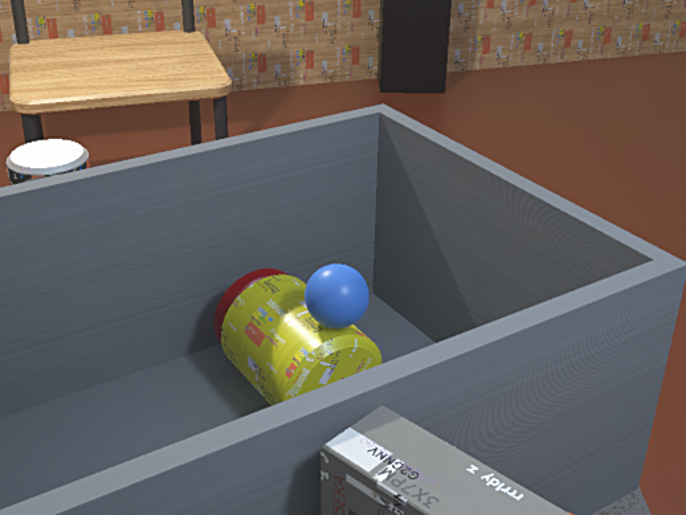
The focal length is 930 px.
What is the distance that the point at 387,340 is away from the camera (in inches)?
29.55

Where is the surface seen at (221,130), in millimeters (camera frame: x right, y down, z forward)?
(-253, -266, 1946)

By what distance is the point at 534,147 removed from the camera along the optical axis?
281.5 centimetres

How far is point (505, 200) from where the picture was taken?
0.630 metres

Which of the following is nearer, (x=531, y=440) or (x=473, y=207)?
(x=531, y=440)

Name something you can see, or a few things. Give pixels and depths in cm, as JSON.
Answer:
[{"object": "jar", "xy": [285, 338], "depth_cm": 62.5}, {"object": "ball", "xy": [337, 295], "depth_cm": 59.8}]

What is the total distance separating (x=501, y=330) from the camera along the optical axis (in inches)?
18.44

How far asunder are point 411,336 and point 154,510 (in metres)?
0.398

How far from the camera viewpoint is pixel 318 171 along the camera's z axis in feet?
2.372

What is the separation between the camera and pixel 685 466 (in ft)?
5.267

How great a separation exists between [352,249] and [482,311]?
141mm

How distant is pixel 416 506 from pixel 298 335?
25.7 cm

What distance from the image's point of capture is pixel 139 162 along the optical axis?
0.640 meters

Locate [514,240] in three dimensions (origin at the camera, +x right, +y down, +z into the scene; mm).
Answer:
(116, -12, 633)

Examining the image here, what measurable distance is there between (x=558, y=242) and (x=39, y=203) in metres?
0.337

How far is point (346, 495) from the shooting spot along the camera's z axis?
406 mm
